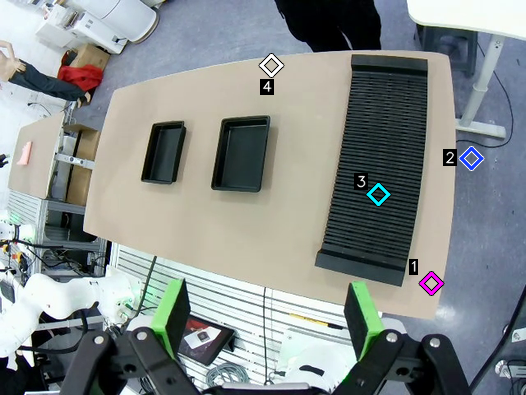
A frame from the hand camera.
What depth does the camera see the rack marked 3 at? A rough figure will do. 561 mm.
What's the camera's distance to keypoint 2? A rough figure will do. 1225 mm.
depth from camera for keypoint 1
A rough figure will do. 508 mm.
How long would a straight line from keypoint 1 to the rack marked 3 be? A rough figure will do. 215 mm.
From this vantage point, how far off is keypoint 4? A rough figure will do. 738 mm.
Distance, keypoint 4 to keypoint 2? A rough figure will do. 1162 mm.
